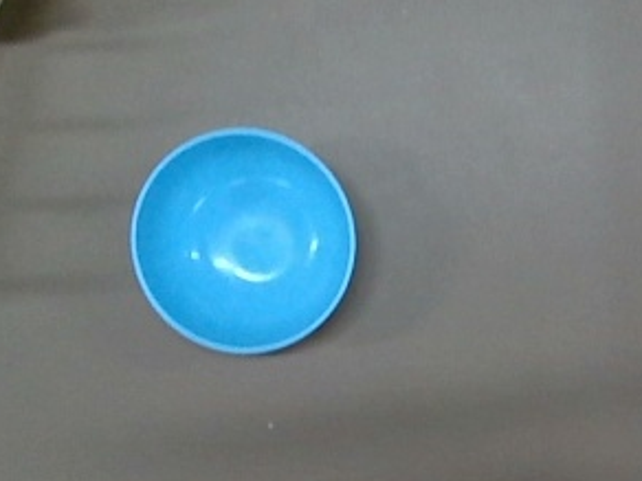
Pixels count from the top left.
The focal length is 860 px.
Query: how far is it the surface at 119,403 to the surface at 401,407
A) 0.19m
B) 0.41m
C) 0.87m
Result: A
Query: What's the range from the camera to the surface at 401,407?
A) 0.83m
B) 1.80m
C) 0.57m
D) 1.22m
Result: C
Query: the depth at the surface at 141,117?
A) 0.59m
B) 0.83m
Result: A
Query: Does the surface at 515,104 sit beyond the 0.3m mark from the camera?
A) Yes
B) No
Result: A
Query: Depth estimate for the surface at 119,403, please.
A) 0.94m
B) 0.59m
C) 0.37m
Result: B
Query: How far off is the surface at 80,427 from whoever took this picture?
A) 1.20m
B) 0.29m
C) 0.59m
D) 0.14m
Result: C
